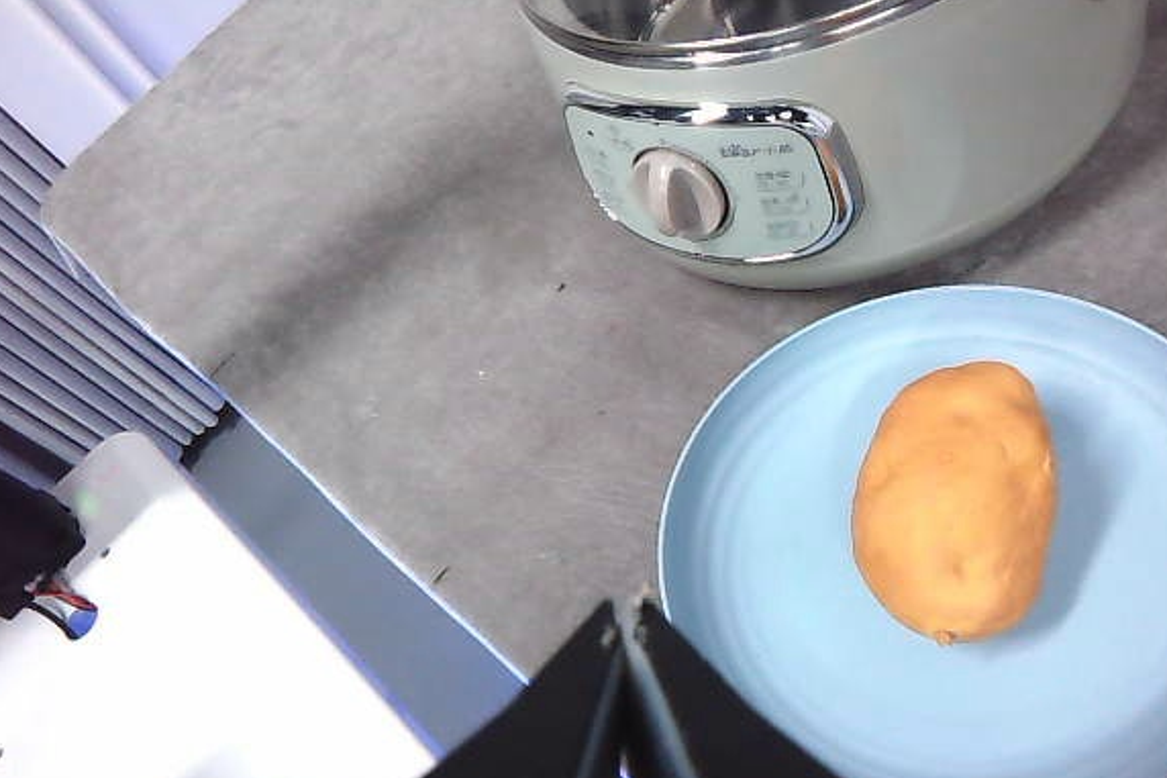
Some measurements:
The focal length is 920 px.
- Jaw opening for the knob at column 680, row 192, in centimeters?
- 3.9 cm
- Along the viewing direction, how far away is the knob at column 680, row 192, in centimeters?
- 34.2 cm
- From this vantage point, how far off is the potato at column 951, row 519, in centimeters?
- 27.7 cm
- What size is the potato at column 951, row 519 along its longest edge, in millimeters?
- 88 mm
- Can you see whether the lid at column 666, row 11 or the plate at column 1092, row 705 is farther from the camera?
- The lid
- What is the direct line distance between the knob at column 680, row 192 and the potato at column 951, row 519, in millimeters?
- 154 mm
